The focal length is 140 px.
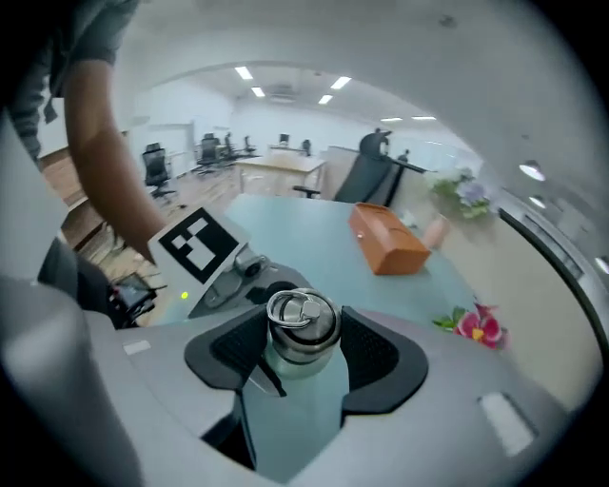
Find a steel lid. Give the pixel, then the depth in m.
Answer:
(302, 322), 0.094 m

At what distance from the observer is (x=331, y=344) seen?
0.092 metres

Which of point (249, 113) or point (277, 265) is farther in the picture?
point (249, 113)

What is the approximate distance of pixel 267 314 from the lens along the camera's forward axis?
9.7 centimetres

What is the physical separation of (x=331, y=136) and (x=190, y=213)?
5.277 metres

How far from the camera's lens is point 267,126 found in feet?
13.251

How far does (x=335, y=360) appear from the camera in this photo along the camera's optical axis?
0.170 metres

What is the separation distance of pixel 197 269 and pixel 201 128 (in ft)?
16.819

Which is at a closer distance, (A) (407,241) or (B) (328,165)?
(A) (407,241)

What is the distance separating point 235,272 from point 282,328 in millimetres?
64

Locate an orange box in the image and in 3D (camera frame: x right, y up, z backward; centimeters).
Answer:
[387,240], at (19.5, -0.7, -31.1)

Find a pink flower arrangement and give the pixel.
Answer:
(477, 324)

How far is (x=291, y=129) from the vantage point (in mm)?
4094

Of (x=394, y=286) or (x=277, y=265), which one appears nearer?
(x=277, y=265)

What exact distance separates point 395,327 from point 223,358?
9.3 centimetres

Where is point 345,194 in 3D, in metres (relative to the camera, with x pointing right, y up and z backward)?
(0.274, 0.288, -0.926)

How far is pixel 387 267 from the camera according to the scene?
0.307 m

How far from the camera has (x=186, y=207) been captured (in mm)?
1885

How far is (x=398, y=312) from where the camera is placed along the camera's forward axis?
0.241m

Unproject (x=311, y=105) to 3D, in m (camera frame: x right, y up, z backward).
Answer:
(0.203, 4.202, -3.591)
